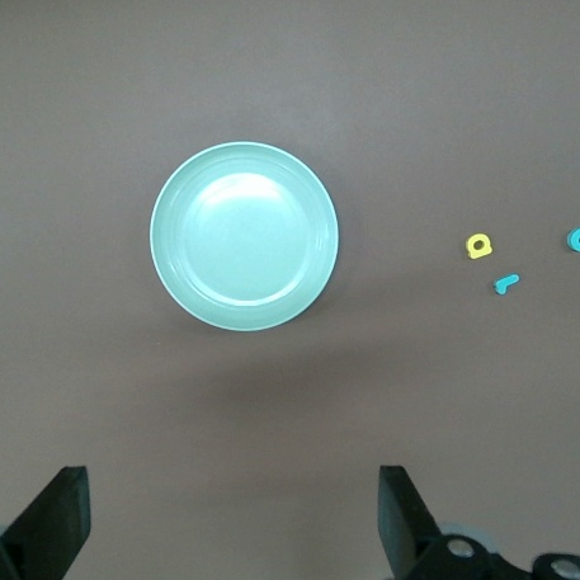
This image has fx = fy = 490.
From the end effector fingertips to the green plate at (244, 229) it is 0.392 m.
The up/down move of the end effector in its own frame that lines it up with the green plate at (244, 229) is 0.096 m up.
